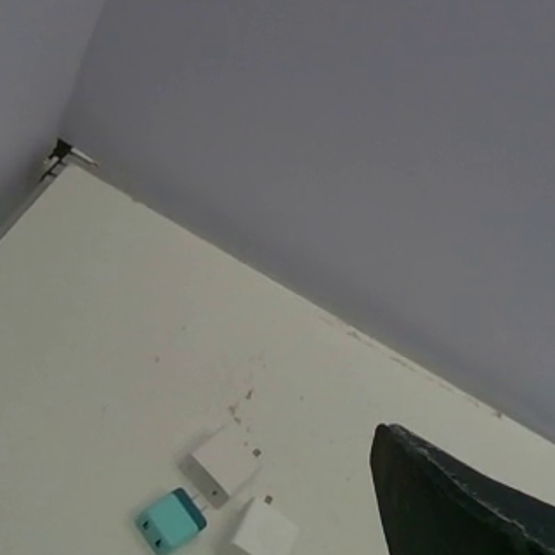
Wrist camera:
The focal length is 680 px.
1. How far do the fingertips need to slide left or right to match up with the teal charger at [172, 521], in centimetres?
2.4 centimetres to the left.
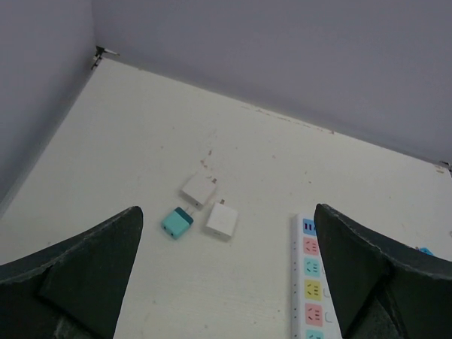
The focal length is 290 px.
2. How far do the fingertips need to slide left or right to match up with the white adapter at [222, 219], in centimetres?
3.3 centimetres to the left.
